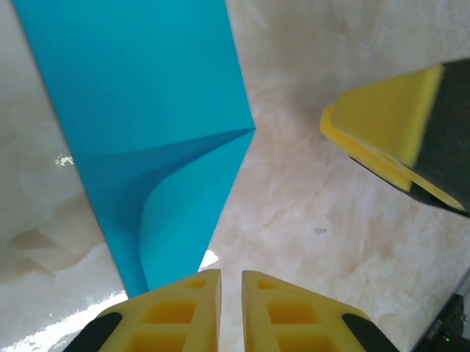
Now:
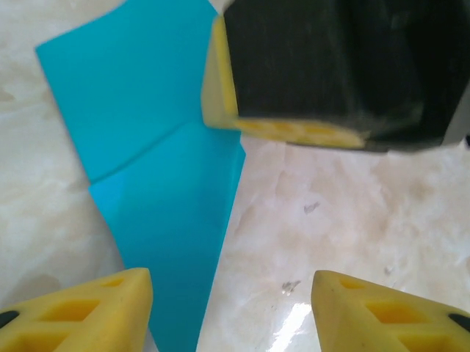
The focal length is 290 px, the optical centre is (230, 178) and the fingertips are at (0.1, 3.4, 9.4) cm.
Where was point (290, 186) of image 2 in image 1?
[316, 207]
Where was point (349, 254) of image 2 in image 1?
[323, 279]
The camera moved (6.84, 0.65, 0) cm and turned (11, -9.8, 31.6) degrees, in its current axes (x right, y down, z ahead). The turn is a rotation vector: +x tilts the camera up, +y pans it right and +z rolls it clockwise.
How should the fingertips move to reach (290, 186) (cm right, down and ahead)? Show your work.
Same point in image 1: (316, 207)
Lens distortion: small
Without the rotation = (316, 207) rotated by (-11, 9.8, -31.6) degrees = (392, 197)
Disparity in x = 392 - 290 = 102 px
Pixels from centre = 392 - 230 = 162 px
Depth = (focal length × move right - pixels from centre × move ahead) / disparity = (290 × 6.84 - 162 × 0) / 102 = (1983.6 - 0) / 102 = 1983.6 / 102 = 19.4 cm
Right of the camera = (x - centre x) × depth / focal length = (290 - 230) × 19.4 / 290 = 4.0 cm
Down from the camera = (y - centre y) × depth / focal length = (186 - 178) × 19.4 / 290 = 0.5 cm
From the fingertips = (right, down, depth) - fingertips = (4.0, 0.5, 19.4) - (0.1, 3.4, 9.4) = (3.9, -2.9, 10.0) cm
If I closed now, would that point be between the fingertips? no
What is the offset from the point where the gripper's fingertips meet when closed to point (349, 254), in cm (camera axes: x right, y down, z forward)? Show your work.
Same point in image 1: (323, 279)
Lens distortion: small
Without the rotation = (323, 279) rotated by (-11, 9.8, -31.6) degrees = (453, 264)
Disparity in x = 453 - 349 = 104 px
Pixels from centre = 453 - 230 = 223 px
Depth = (focal length × move right - pixels from centre × move ahead) / disparity = (290 × 6.84 - 223 × 0) / 104 = (1983.6 - 0) / 104 = 1983.6 / 104 = 19.1 cm
Right of the camera = (x - centre x) × depth / focal length = (349 - 230) × 19.1 / 290 = 7.8 cm
Down from the camera = (y - centre y) × depth / focal length = (254 - 178) × 19.1 / 290 = 5.0 cm
From the fingertips = (right, down, depth) - fingertips = (7.8, 5.0, 19.1) - (0.1, 3.4, 9.4) = (7.7, 1.6, 9.7) cm
If I closed now, would that point be between the fingertips? no
